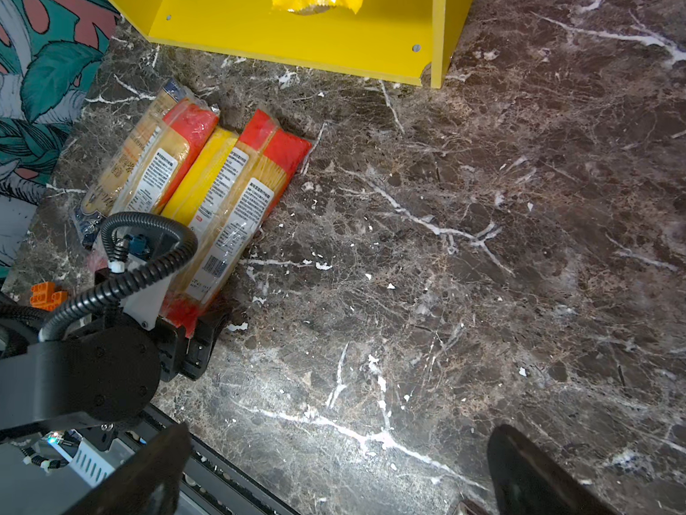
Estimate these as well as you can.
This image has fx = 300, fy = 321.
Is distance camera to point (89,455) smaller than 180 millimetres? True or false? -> False
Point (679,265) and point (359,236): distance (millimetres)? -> 301 millimetres
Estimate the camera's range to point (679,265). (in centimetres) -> 28.1 centimetres
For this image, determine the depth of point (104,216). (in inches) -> 17.3 inches
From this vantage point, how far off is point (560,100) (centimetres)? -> 33.5 centimetres
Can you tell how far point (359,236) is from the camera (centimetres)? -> 36.4 centimetres
